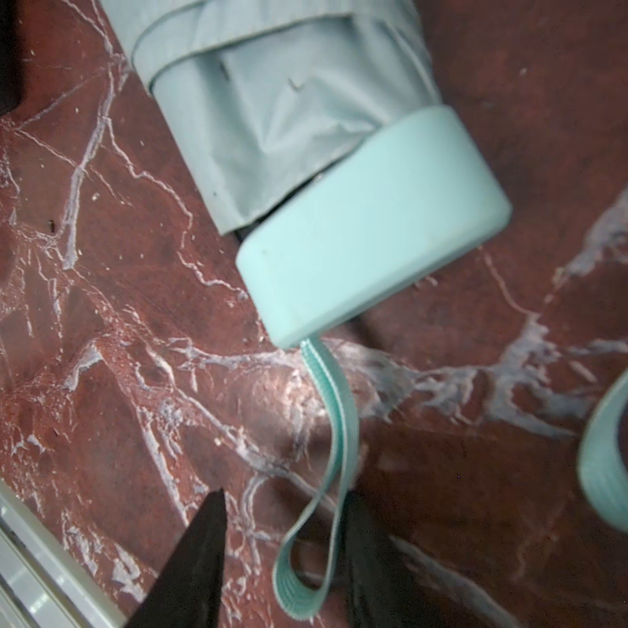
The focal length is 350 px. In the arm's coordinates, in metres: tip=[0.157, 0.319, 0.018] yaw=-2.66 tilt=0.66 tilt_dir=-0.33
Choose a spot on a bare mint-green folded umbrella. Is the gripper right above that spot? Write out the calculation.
Bare mint-green folded umbrella: at (278, 108)
Where the gripper would land: (302, 491)
Gap right in the image: about 0.010 m (measured in the arm's xy plane; from this camera angle, the point appears left of the landing spot)
Gap up in the image: about 0.088 m
Image right, in the arm's axes = (cos(yaw), sin(yaw)) = (cos(-2.66), sin(-2.66)) = (-0.886, -0.463)
Image up, in the arm's axes = (-sin(yaw), cos(yaw)) = (0.463, -0.886)
Move = gap right * image right + gap up * image up = 0.010 * (-0.886, -0.463) + 0.088 * (0.463, -0.886) = (0.032, -0.083) m
Goal = tip + move = (0.157, 0.319) + (0.032, -0.083) = (0.189, 0.236) m
Distance to move = sqrt(0.032^2 + (-0.083)^2) = 0.089 m
Lined up (within 0.02 m)? 0.089 >= 0.02, so no
